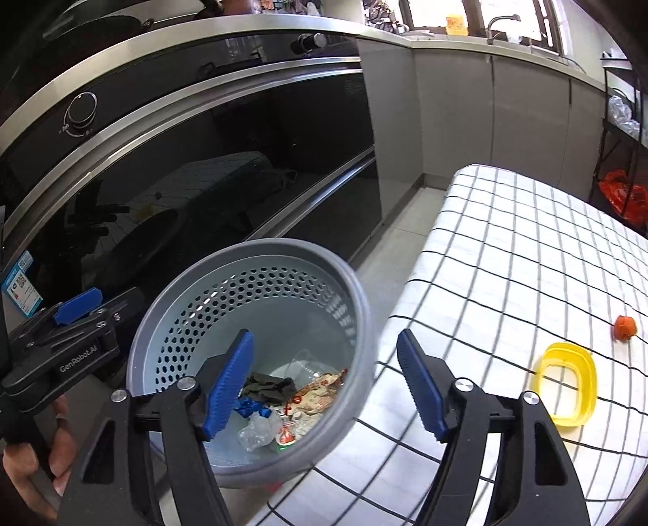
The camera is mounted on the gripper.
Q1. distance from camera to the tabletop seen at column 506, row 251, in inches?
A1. It's 9.3 inches away.

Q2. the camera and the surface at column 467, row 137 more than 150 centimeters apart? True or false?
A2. False.

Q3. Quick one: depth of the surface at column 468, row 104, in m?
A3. Somewhere near 0.749 meters.

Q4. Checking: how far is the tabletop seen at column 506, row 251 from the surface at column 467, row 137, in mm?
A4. Best guess: 971 millimeters.

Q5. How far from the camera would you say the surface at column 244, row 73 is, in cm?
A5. It's about 29.7 centimeters away.

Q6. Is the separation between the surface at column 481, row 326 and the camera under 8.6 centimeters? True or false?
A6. False.

